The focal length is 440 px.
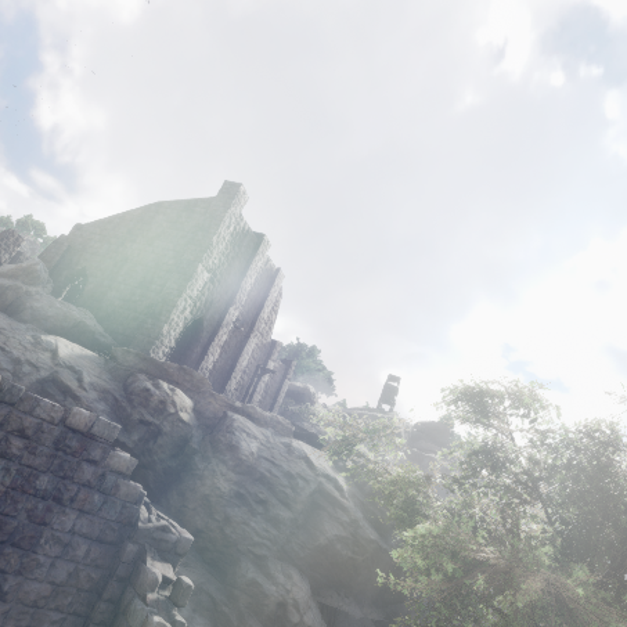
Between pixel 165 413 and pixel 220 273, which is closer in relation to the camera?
pixel 165 413

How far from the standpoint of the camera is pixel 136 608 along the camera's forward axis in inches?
330

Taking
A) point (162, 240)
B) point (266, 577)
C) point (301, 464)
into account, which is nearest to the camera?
point (266, 577)

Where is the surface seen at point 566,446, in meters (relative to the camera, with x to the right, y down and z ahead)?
(4.18, 2.18, 7.42)

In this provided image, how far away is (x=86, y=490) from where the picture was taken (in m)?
9.17

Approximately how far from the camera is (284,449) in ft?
62.0

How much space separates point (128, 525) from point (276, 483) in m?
8.13

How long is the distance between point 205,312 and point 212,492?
13.5 metres

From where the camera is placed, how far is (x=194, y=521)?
1601 centimetres

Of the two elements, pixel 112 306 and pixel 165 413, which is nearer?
pixel 165 413

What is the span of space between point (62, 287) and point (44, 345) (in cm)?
1128

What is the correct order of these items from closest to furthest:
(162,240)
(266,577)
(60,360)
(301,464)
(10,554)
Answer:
(10,554) < (266,577) < (60,360) < (301,464) < (162,240)

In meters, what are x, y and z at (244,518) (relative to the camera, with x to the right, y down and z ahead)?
(-2.47, 7.18, 16.02)

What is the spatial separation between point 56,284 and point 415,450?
6316 centimetres

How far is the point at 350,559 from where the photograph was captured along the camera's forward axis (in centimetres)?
1739

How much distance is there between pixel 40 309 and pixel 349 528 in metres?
15.7

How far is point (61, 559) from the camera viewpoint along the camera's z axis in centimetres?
883

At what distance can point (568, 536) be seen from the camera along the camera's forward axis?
755 centimetres

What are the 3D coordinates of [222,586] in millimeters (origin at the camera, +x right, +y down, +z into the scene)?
(-3065, 9027, 15228)

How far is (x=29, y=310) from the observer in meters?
18.9

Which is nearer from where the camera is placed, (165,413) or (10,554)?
(10,554)

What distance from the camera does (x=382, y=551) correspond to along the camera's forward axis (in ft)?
58.8

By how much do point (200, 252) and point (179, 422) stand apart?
11274mm
